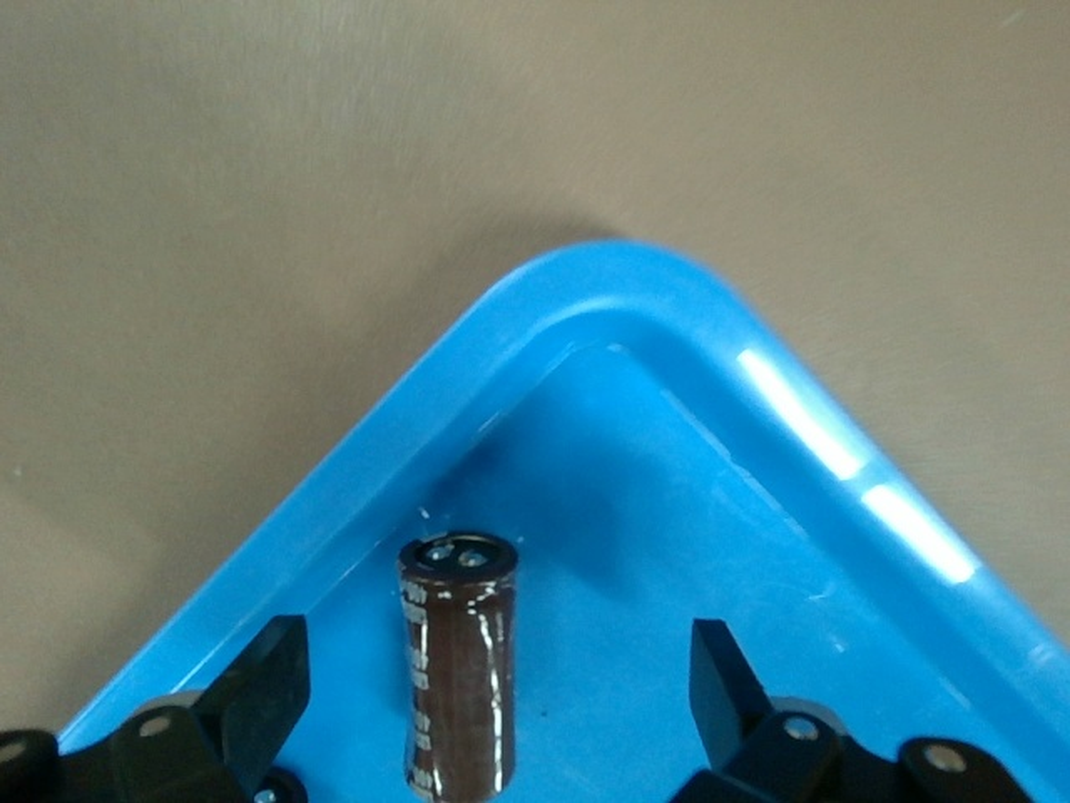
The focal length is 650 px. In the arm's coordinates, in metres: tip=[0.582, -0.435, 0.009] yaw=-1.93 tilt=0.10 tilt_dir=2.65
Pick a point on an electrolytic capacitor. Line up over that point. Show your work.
Electrolytic capacitor: pixel (458, 661)
Spot straight below the gripper: (499, 653)
Gap right in the picture ≈ -0.007 m
Gap up in the picture ≈ 0.009 m
Picture right, in the arm's axes = (cos(yaw), sin(yaw)) = (cos(-1.93), sin(-1.93)) = (-0.352, -0.936)
Picture up, in the arm's axes = (-sin(yaw), cos(yaw)) = (0.936, -0.352)
Move = gap right * picture right + gap up * picture up = -0.007 * (-0.352, -0.936) + 0.009 * (0.936, -0.352) = (0.011, 0.003) m
Target = tip + move = (0.582, -0.435) + (0.011, 0.003) = (0.593, -0.432) m
Length of the move = sqrt(0.011^2 + 0.003^2) = 0.011 m
Lined up already (within 0.02 m)? 0.011 < 0.02, so yes
